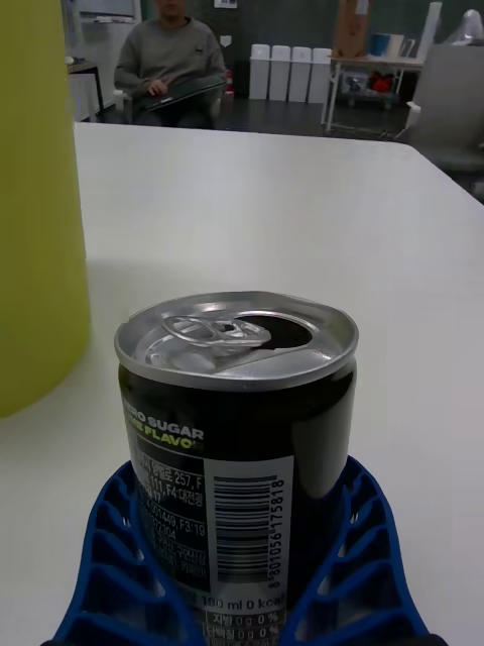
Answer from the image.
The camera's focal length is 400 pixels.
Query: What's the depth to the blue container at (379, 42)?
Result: 393.6 centimetres
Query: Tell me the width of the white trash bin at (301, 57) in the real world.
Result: 22.4 centimetres
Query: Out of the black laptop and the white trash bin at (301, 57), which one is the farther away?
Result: the white trash bin
